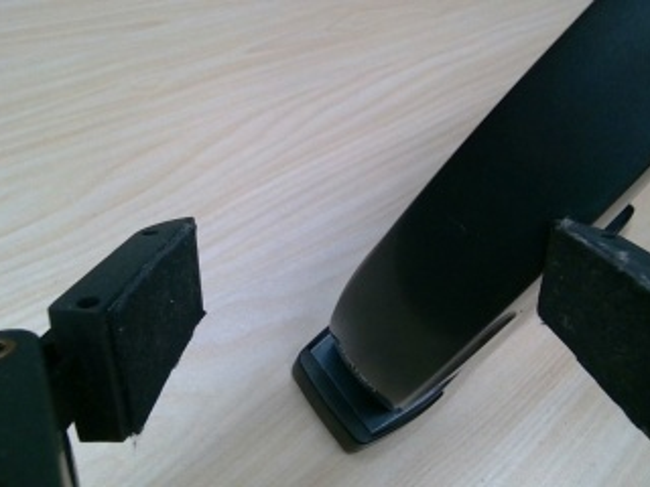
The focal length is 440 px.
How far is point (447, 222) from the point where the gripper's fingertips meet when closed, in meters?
0.02

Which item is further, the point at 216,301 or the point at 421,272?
the point at 216,301

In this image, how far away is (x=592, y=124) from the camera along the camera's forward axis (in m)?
0.10

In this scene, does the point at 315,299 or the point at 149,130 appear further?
the point at 149,130

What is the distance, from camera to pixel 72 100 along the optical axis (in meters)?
0.27

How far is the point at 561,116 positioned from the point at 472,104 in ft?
0.78

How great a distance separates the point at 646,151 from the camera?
9.8cm

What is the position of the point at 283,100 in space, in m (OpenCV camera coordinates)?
(-0.027, -0.095, 0.294)

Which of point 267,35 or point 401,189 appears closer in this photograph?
point 401,189

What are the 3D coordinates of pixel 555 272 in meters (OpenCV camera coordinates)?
(0.049, 0.006, 0.092)

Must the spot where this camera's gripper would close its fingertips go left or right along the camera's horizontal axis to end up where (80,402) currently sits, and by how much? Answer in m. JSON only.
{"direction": "left", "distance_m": 0.055}

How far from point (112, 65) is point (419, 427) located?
282 millimetres

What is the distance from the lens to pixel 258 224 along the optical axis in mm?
236

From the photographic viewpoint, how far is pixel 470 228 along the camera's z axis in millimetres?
111

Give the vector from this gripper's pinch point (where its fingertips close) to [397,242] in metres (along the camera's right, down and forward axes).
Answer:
(0.006, -0.002, 0.011)

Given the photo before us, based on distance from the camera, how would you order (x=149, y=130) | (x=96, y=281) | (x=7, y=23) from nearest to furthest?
(x=96, y=281)
(x=149, y=130)
(x=7, y=23)

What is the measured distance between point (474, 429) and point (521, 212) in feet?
0.42

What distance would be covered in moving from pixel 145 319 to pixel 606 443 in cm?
21.3

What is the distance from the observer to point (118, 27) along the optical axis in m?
0.31

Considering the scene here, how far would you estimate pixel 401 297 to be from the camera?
0.12 metres

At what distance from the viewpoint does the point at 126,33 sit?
30.9cm

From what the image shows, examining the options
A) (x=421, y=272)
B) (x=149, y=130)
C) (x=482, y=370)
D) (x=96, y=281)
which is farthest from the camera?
(x=149, y=130)

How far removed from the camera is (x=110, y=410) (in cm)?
7.5

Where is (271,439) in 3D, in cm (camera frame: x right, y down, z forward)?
(-2.2, 8.0, 17.9)

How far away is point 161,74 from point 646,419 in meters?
0.31

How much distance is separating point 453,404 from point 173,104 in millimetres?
234

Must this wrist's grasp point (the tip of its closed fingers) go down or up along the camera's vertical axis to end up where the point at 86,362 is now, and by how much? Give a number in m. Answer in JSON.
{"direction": "down", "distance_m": 0.017}
